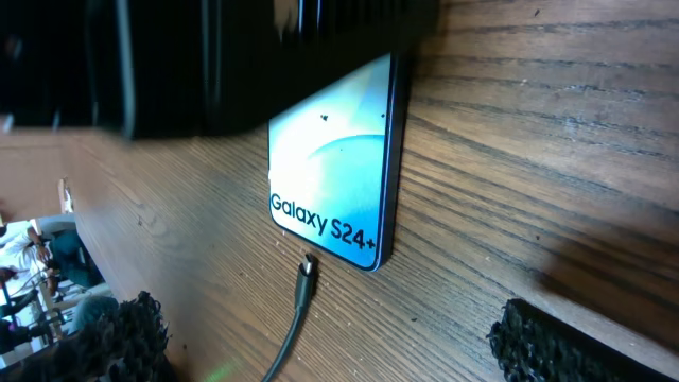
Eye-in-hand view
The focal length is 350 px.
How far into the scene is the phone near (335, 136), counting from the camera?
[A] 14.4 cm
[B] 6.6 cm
A
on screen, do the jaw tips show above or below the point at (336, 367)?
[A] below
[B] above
B
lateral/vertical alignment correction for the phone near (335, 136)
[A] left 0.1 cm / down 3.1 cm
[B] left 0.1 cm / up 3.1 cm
B
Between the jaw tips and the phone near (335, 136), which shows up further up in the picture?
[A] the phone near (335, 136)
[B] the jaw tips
A
